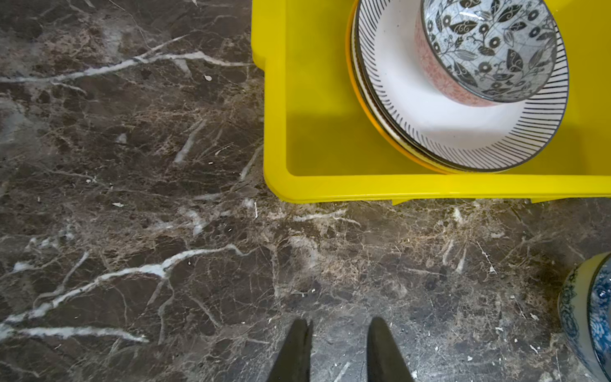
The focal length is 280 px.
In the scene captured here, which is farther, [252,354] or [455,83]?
[252,354]

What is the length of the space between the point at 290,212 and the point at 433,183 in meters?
0.127

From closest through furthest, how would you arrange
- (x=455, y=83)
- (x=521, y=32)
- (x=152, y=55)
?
1. (x=455, y=83)
2. (x=521, y=32)
3. (x=152, y=55)

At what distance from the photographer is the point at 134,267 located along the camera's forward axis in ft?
0.766

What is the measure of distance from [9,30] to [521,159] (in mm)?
423

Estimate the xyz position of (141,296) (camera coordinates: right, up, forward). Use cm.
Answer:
(-12.1, -7.3, 23.1)

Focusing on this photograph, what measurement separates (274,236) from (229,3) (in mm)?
211

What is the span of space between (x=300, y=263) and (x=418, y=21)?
20.0 centimetres

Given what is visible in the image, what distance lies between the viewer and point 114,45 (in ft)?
0.838

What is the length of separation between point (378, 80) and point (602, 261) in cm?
23.5

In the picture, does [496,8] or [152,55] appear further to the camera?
[152,55]

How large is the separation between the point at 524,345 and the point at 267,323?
0.241 metres

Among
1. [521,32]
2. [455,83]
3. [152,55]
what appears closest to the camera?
[455,83]

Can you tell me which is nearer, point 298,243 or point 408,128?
point 408,128

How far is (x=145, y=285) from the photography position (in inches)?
9.14

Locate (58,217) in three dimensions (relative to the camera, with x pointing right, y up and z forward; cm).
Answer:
(-18.2, -1.7, 23.4)

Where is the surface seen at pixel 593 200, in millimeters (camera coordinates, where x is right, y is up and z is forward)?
(323, -10, 276)

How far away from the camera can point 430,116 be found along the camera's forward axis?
0.231 m

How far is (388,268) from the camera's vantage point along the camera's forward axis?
24.8 cm

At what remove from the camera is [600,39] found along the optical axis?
258mm

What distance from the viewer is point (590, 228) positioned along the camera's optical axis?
271 millimetres

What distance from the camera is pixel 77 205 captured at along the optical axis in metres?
0.236

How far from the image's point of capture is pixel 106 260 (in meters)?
0.233
